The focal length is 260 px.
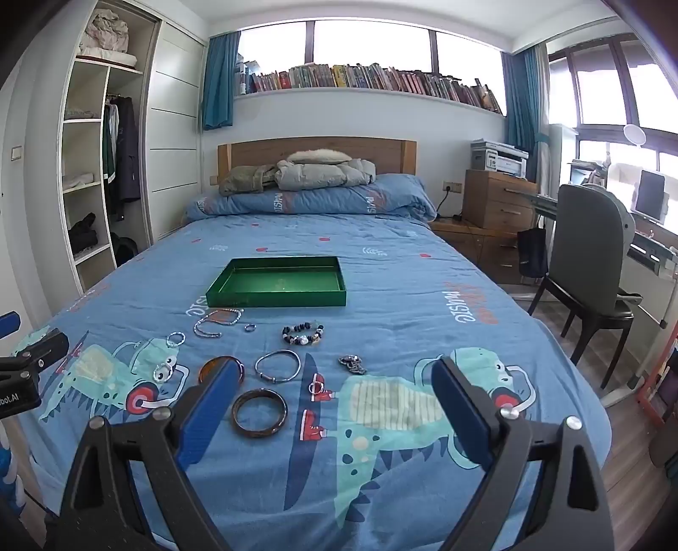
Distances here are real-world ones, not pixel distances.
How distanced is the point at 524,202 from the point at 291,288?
6.128ft

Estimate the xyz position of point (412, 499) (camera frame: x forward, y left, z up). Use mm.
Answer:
(193, -79, -223)

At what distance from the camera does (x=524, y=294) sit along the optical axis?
1.665 m

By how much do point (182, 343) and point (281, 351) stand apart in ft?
0.640

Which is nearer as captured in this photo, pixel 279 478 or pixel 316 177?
pixel 279 478

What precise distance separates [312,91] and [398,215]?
1.232 m

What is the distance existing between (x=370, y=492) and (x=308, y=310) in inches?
14.72

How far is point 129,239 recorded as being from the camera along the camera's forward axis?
4.563 feet

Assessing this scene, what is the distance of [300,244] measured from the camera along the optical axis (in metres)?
0.935

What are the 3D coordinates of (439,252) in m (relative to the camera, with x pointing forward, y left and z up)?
(0.924, -0.388, 0.123)

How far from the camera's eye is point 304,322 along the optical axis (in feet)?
1.585

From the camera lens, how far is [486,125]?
161.8 cm

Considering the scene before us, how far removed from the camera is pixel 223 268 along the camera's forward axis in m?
0.729

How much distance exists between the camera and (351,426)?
0.287m

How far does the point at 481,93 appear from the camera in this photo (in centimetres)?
146.7

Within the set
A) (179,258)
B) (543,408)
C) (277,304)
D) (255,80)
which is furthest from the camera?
(255,80)

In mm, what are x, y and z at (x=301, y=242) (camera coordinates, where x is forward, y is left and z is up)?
(977, 132, 163)

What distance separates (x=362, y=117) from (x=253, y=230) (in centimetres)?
130.9

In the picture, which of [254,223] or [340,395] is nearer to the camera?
[340,395]

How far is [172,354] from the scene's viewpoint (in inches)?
15.07

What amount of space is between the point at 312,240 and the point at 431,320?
0.629 m

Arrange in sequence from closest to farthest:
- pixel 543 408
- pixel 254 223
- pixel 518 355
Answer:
1. pixel 543 408
2. pixel 518 355
3. pixel 254 223

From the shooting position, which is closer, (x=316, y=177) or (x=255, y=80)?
(x=316, y=177)
